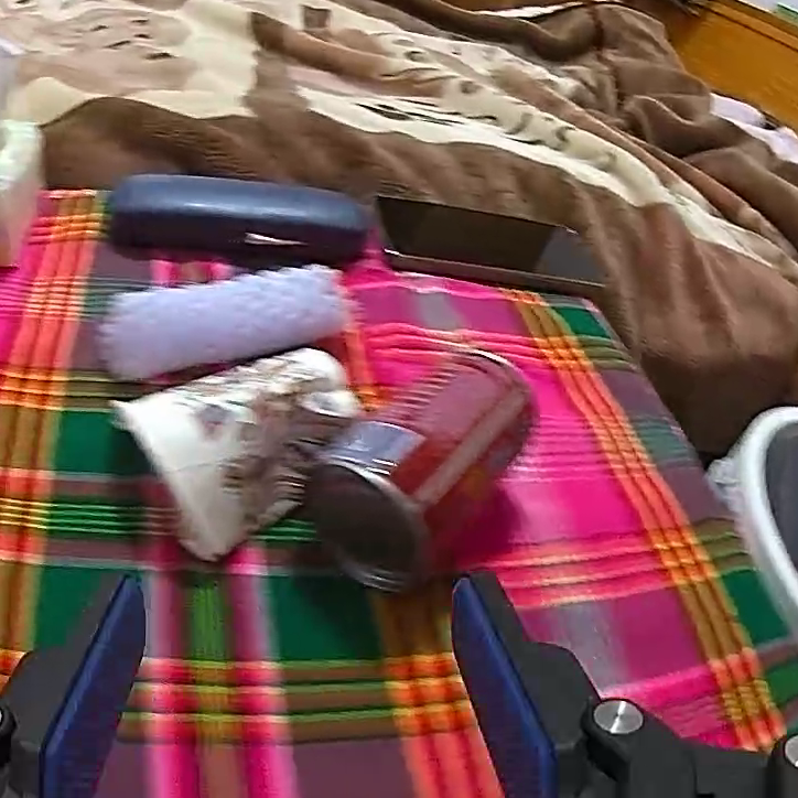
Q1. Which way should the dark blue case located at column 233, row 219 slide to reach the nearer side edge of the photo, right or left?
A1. left

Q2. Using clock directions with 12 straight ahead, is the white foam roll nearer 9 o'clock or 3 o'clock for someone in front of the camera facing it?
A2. 3 o'clock

